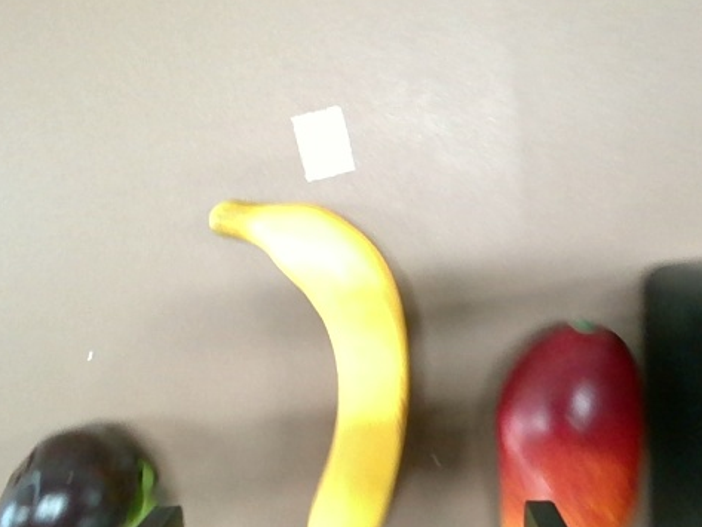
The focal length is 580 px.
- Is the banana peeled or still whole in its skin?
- It looks unpeeled, with smooth yellow skin over all of the visible part.
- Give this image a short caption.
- Fruit and a white square on a tabletop
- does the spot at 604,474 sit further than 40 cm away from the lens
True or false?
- False
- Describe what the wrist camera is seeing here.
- A curved yellow banana lies in the lower middle of a plain beige-grey surface, with a small white square just above it. A red and orange mango-like fruit is at lower right beside a black object cut off by the frame, and a shiny dark purple item with a bit of green is at lower left. Dark gripper tips poke in along the bottom edge.
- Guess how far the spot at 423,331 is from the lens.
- Approximately 28.2 cm
